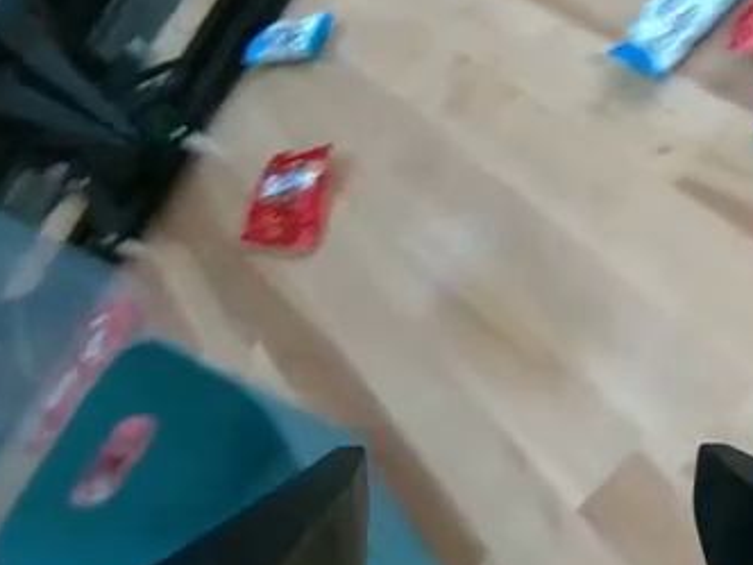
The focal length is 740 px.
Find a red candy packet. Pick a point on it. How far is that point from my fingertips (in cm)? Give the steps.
Where the fingertips would meet: pixel (544, 476), depth: about 10.9 cm
Red candy packet: pixel (284, 216), depth: about 50.4 cm
Forward = object depth - fingertip depth = 50.4 - 10.9 = 39.5 cm
Right of the fingertips: about -13.9 cm
Down from the fingertips: about -11.0 cm
Distance = sqrt(forward^2 + right^2 + down^2) = sqrt(39.5^2 + (-13.9)^2 + (-11.0)^2) = 43.3 cm
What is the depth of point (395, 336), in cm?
41.2
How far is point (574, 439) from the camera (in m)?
0.327
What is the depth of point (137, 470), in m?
0.388
